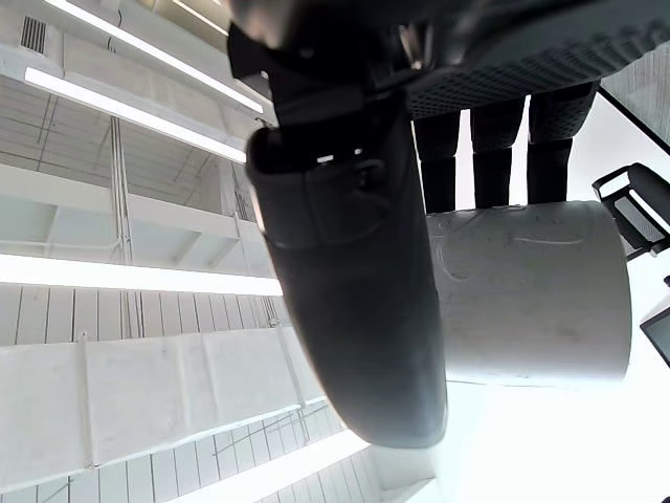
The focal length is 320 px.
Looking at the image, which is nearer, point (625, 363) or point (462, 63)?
point (462, 63)

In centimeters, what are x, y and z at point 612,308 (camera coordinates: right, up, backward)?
(6.7, -1.3, -7.9)

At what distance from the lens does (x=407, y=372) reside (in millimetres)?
67

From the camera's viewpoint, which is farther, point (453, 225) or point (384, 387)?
point (453, 225)

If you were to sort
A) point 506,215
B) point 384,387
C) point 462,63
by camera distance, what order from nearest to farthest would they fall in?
1. point 462,63
2. point 384,387
3. point 506,215

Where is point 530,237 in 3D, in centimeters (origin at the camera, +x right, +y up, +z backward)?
(5.2, 0.5, -8.8)

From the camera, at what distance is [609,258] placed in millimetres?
80

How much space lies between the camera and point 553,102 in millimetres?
93

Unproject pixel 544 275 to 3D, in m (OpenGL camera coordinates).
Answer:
(0.053, -0.005, -0.083)

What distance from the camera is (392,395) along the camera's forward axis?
70mm

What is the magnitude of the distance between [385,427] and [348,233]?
0.051 m

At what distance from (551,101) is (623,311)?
2.43 inches

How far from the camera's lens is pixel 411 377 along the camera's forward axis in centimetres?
6.8

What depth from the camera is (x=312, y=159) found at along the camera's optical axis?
0.051 meters

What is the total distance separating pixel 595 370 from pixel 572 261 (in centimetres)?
2.9

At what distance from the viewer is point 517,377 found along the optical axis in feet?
0.300

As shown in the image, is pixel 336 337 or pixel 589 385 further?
pixel 589 385

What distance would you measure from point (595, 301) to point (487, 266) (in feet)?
0.085

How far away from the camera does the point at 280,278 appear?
61mm

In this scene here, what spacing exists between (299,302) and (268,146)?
1.13 inches

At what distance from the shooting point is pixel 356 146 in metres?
0.048

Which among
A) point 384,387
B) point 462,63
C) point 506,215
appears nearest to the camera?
point 462,63
